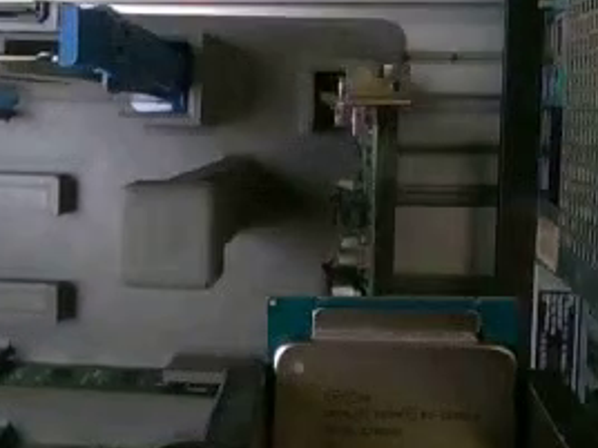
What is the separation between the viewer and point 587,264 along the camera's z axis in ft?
0.910

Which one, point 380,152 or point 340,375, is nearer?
point 340,375

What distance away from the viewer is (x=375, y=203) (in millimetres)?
301

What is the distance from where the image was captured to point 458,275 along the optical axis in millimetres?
384

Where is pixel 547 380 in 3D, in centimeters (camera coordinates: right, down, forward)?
(3.9, 2.4, 14.0)

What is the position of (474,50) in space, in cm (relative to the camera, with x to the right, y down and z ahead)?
(7.6, -7.5, 37.3)

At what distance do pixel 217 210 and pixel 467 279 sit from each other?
169 millimetres

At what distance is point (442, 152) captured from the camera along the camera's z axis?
379 millimetres

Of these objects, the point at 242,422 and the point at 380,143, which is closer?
the point at 242,422

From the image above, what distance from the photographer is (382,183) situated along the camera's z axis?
302mm

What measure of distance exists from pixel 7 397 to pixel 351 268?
0.179 metres

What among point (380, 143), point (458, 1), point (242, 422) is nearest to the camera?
point (242, 422)

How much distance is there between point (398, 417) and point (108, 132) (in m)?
0.271

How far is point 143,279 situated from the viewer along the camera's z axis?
0.814 ft

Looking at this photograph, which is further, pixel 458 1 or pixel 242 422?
pixel 458 1

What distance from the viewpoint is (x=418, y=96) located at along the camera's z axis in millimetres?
378

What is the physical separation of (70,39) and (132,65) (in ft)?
0.149

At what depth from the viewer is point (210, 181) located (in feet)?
0.856

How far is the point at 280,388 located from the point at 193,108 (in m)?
0.216

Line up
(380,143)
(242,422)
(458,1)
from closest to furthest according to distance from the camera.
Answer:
(242,422), (380,143), (458,1)

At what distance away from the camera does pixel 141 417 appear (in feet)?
1.282

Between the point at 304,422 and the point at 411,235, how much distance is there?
0.818 ft

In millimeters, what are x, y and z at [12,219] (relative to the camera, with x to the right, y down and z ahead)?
(-124, -2, 385)
